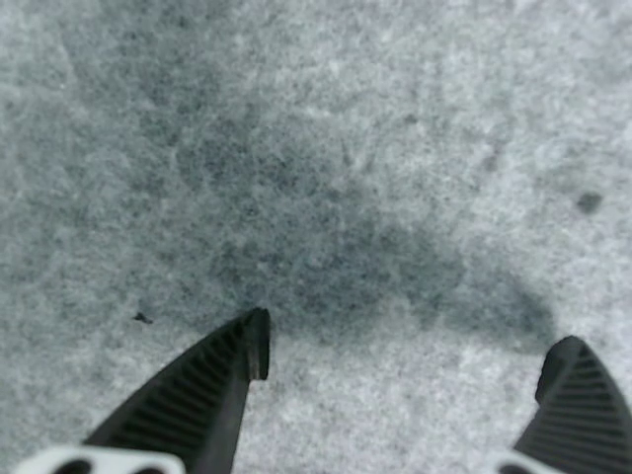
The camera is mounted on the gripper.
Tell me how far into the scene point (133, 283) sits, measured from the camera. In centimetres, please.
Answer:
Its depth is about 12.0 centimetres.
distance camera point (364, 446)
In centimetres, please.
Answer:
I'd say 12.3 centimetres.
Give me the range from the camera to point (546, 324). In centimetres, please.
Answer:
It's about 11.7 centimetres away.
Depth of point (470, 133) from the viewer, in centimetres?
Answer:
Roughly 11.2 centimetres from the viewpoint.
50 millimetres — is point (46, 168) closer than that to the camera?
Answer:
No
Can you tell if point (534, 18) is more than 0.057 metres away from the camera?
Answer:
Yes
